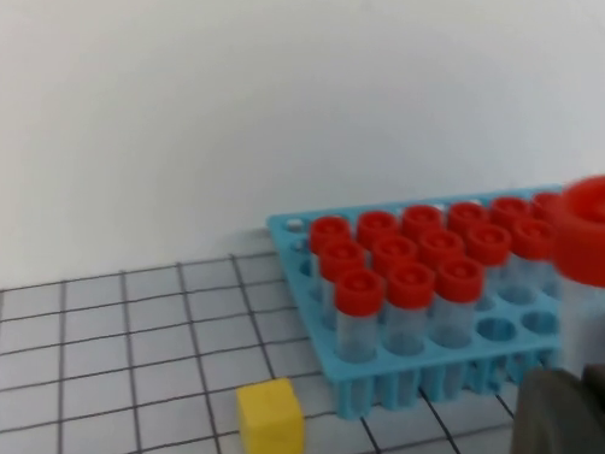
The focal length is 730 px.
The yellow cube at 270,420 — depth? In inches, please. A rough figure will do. 18 inches
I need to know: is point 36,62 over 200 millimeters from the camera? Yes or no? yes
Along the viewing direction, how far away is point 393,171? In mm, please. 669 millimeters
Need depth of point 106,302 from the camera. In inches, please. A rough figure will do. 25 inches
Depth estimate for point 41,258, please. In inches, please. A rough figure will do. 25 inches
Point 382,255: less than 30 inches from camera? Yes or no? yes
